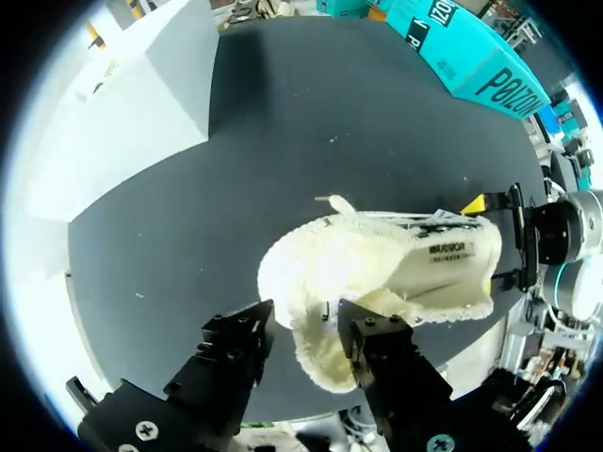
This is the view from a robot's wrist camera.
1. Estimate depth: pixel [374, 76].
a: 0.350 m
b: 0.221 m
b: 0.221 m
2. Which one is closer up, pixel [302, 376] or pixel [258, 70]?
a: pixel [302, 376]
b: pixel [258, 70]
a: pixel [302, 376]
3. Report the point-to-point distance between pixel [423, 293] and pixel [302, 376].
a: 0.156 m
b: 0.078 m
a: 0.156 m
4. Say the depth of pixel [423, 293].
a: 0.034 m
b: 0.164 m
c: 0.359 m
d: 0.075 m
b: 0.164 m
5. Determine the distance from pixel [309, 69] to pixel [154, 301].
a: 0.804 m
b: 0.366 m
b: 0.366 m
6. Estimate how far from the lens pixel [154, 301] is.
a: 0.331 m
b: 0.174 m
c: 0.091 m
b: 0.174 m
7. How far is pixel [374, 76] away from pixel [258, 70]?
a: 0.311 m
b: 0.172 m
b: 0.172 m
